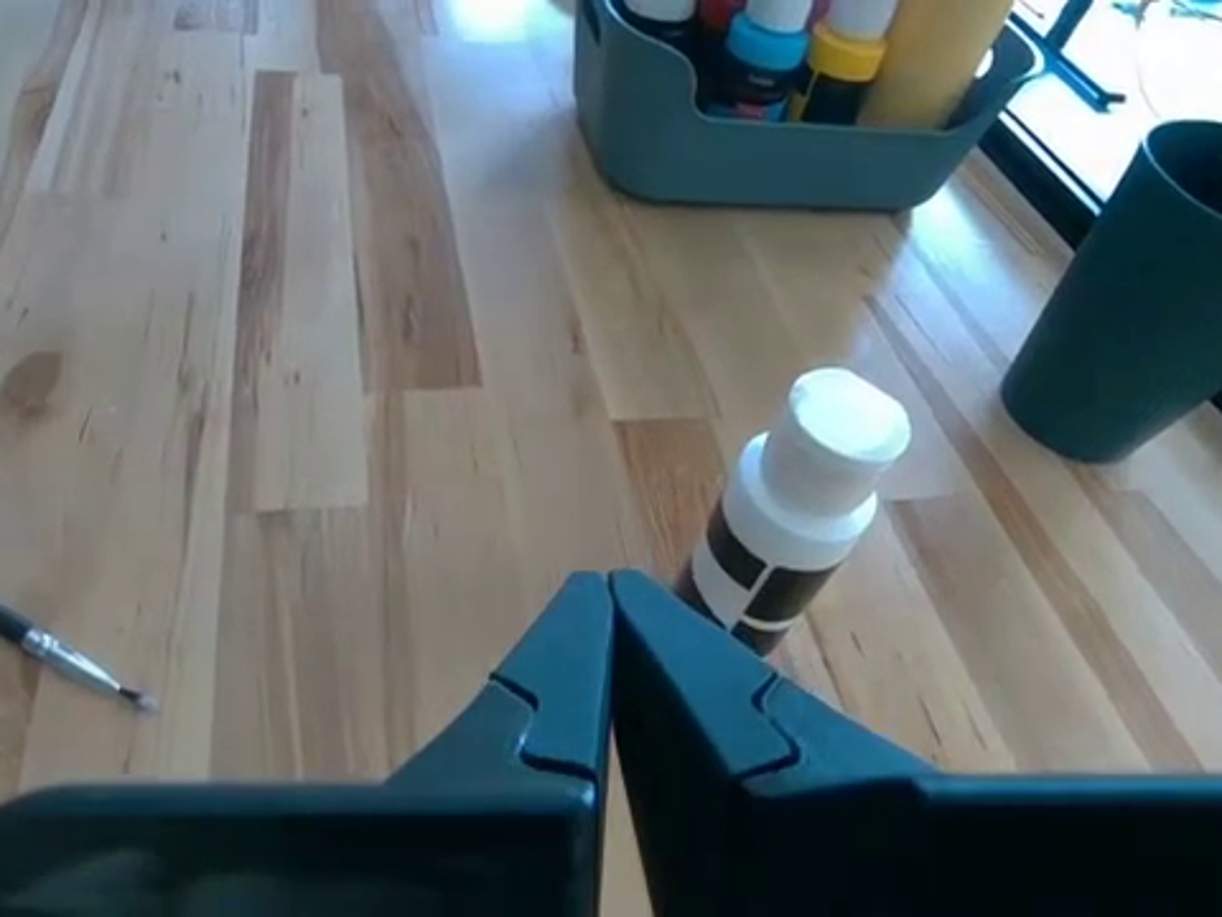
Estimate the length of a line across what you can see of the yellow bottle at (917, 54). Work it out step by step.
Real size ≈ 4.1 cm
Edge pixels: (887, 43), (970, 75)
Size in pixels = √((970 - 887)² + (75 - 43)²) = 89 px
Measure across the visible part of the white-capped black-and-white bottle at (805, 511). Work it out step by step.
Real size ≈ 3.1 cm
Edge pixels: (739, 464), (851, 543)
Size in pixels = √((851 - 739)² + (543 - 464)²) = 137 px
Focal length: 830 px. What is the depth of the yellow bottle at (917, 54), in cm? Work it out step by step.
Depth = focal length × real size / size in pixels = 830 × 4.1 / 89 = 38.2 cm
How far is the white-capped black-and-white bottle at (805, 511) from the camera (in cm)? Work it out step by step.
Depth = focal length × real size / size in pixels = 830 × 3.1 / 137 = 18.8 cm
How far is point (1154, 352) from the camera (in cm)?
27.9
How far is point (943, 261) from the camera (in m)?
0.40
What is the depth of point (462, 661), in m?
0.23
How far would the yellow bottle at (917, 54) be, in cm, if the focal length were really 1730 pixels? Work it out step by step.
Depth = focal length × real size / size in pixels = 1730 × 4.1 / 89 = 79.7 cm
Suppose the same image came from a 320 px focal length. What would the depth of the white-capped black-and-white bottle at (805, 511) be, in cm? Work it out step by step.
Depth = focal length × real size / size in pixels = 320 × 3.1 / 137 = 7.2 cm
